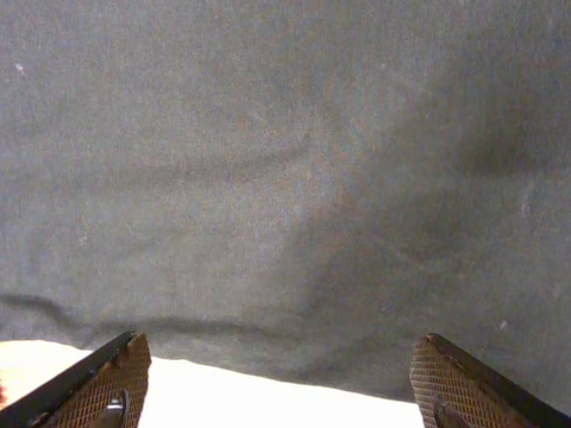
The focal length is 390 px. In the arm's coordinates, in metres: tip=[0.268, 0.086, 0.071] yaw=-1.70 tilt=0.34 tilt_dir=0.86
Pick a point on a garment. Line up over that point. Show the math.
Garment: at (284, 183)
Spot straight below the gripper: (333, 249)
Offset right in the picture ≈ -0.023 m
Offset up in the picture ≈ 0.028 m
Picture right, in the arm's axes = (cos(yaw), sin(yaw)) = (cos(-1.70), sin(-1.70)) = (-0.129, -0.992)
Picture up, in the arm's axes = (-sin(yaw), cos(yaw)) = (0.992, -0.129)
Move = offset right × picture right + offset up × picture up = -0.023 × (-0.129, -0.992) + 0.028 × (0.992, -0.129) = (0.031, 0.019) m
Target = tip + move = (0.268, 0.086) + (0.031, 0.019) = (0.299, 0.105) m
Length of the move = √(0.031² + 0.019²) = 0.036 m
Lined up before the move (within 0.02 m)? 0.036 ≥ 0.02, so no
